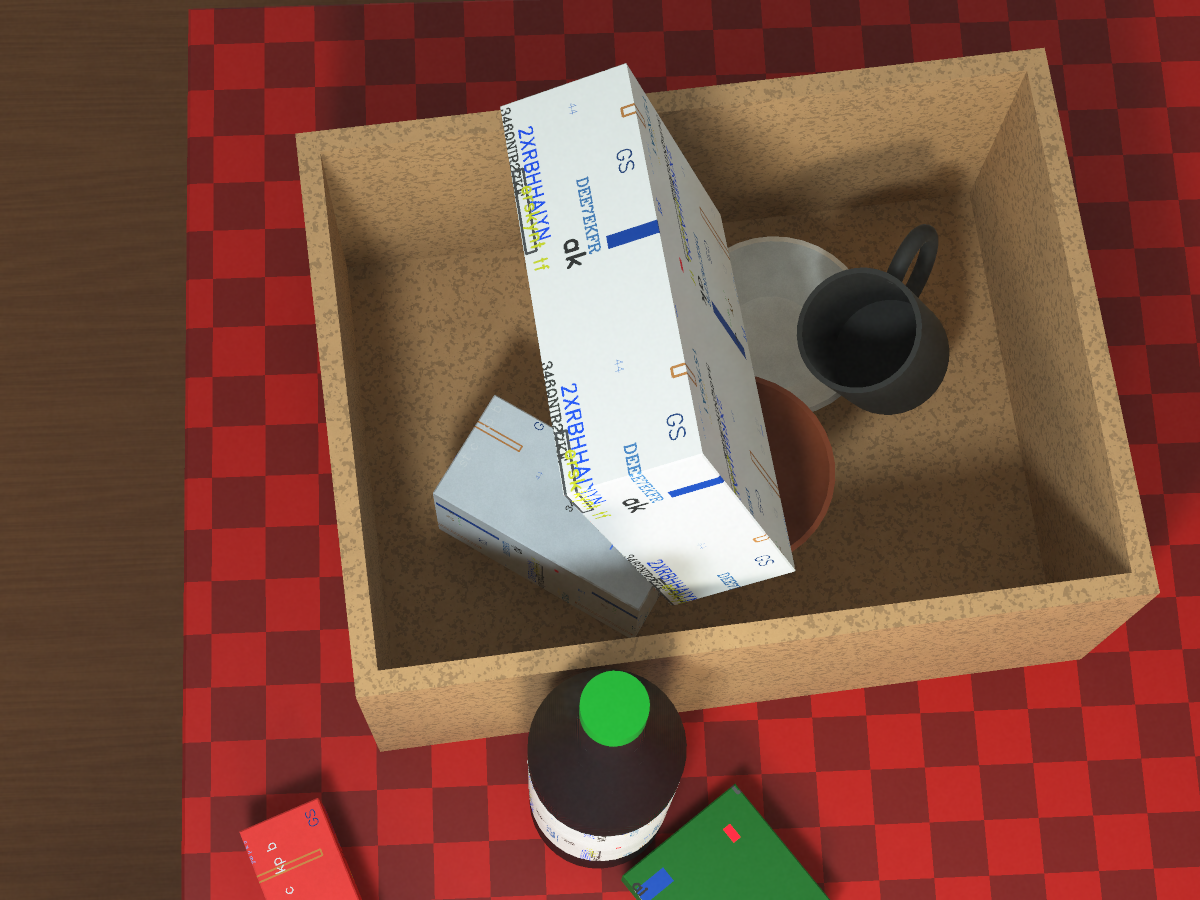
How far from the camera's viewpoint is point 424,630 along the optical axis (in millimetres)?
1265

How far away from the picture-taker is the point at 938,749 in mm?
1256

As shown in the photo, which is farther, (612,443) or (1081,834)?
(1081,834)

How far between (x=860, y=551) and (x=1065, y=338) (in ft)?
0.60

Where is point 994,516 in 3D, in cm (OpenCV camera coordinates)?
(22.8, 3.8, 129.3)

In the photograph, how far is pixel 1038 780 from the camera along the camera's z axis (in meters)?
1.25

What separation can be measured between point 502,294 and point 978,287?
0.929 feet

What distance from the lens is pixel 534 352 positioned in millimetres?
1314

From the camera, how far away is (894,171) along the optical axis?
129.9 centimetres

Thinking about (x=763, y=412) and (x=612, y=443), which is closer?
(x=612, y=443)

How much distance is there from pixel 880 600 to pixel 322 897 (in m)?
0.35

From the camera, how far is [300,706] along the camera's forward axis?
1254 mm

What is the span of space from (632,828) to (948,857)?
245mm

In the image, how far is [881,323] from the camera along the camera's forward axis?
1.27 m

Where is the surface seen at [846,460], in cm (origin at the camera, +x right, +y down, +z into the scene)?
(14.3, 0.6, 130.0)

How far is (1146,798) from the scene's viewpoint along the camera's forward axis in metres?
1.25

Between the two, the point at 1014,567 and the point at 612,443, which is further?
the point at 1014,567
